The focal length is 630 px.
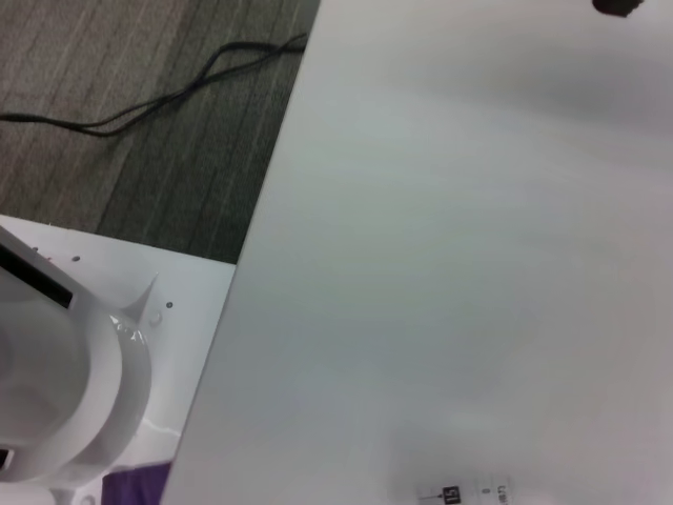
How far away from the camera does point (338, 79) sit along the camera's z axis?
27.7 cm

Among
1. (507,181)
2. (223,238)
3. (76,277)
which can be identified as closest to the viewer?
(507,181)

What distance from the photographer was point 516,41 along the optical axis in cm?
28.1

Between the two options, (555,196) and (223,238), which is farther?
(223,238)

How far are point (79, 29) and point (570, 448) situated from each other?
1316 millimetres

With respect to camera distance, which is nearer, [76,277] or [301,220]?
[301,220]

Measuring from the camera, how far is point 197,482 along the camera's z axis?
0.713 ft

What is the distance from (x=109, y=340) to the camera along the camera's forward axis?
0.661 metres

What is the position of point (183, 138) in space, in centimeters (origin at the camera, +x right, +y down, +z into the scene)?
(-29.3, -21.2, 116.9)

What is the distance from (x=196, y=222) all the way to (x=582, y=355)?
3.112ft

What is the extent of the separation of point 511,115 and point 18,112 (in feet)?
3.887

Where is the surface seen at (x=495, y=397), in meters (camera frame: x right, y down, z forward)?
(0.054, 0.050, 0.225)

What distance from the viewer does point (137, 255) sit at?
80.9 centimetres

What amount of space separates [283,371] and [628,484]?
122 millimetres

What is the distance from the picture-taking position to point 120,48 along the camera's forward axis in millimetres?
1249

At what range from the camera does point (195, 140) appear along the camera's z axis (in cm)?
116.6

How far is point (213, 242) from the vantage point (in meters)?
1.095

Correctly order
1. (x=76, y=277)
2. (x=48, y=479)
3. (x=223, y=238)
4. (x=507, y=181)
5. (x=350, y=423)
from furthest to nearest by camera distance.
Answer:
(x=223, y=238) → (x=76, y=277) → (x=48, y=479) → (x=507, y=181) → (x=350, y=423)

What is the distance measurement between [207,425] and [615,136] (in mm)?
195

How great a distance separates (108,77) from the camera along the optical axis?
1.226m

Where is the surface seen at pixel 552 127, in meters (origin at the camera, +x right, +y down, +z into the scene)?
(0.086, -0.052, 0.264)

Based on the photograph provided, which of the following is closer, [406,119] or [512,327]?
[512,327]

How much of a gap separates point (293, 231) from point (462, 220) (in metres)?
0.066
